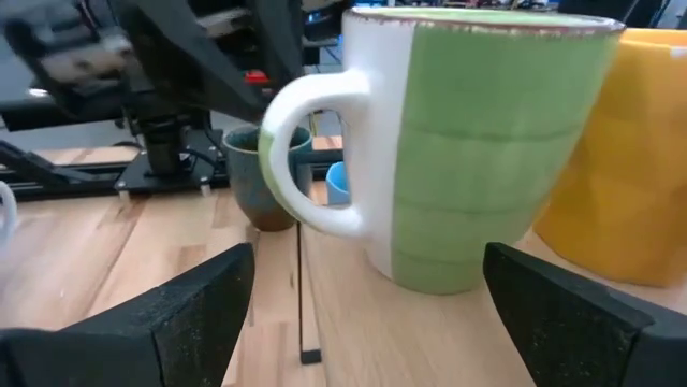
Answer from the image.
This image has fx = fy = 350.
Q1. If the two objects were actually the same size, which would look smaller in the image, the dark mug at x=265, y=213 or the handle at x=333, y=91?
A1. the dark mug

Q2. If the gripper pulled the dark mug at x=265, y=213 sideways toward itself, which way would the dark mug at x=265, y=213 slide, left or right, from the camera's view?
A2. right

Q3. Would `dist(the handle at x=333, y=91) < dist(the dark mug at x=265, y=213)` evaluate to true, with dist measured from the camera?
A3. yes

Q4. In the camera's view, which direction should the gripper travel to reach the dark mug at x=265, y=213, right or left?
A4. left

